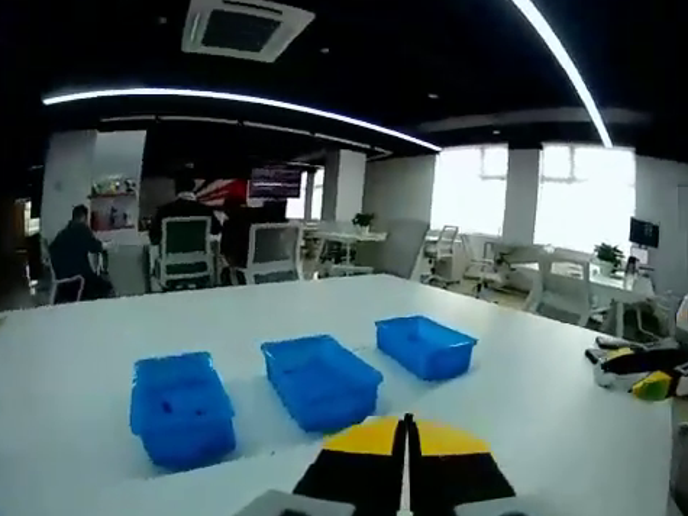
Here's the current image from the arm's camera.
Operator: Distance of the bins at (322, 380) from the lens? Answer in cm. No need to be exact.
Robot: 46 centimeters
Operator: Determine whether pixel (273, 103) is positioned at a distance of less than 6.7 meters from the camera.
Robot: yes
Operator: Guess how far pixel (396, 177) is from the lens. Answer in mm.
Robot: 5576 millimeters
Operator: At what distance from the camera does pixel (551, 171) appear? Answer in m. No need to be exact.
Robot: 3.89 meters
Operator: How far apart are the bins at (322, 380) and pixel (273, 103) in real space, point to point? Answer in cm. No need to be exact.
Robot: 394 centimeters
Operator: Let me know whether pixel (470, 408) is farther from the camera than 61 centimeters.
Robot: no
